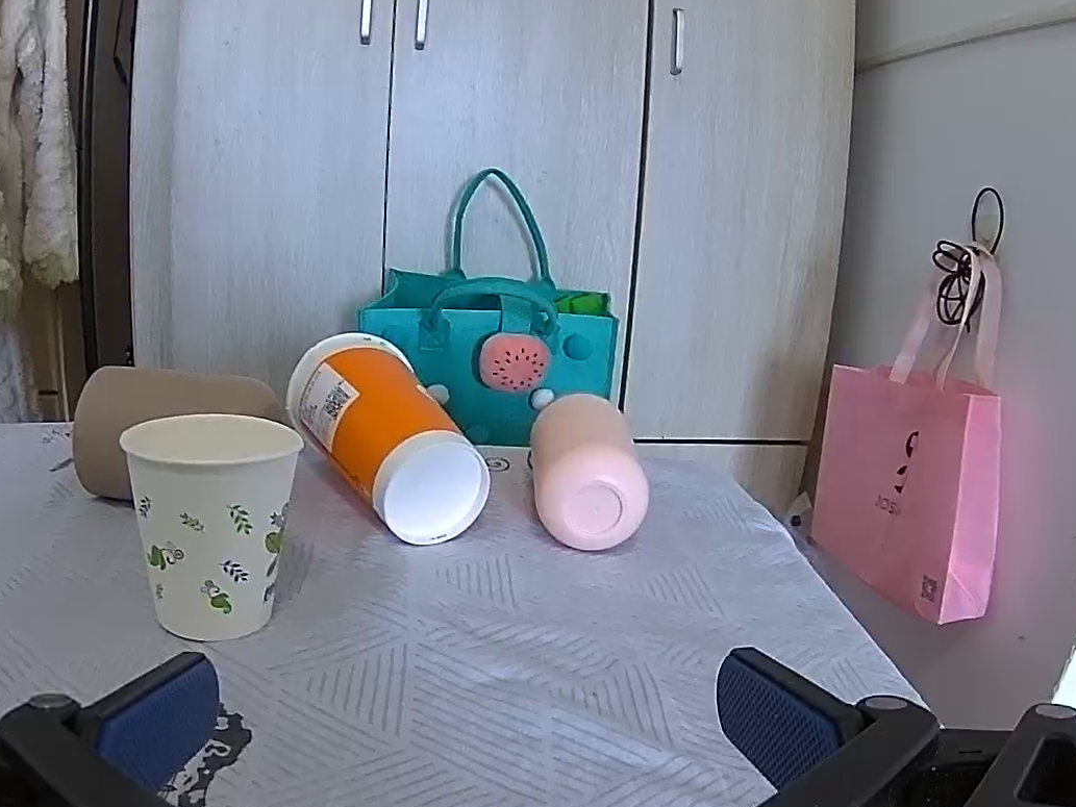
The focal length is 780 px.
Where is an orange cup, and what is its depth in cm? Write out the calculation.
Pixel: (359, 402)
Edges: (345, 477), (432, 399)
Apparent span = √((432 - 345)² + (477 - 399)²) = 117 px
Real span ≈ 6.1 cm
Distance = focal length · real span / apparent span = 780 · 6.1 / 117 = 40.7 cm
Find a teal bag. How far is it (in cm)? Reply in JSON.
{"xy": [498, 341], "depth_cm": 83.8}
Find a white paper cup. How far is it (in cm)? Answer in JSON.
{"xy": [208, 477], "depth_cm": 26.9}
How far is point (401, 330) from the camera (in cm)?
84.6
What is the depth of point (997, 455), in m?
0.69
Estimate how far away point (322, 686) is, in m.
0.28
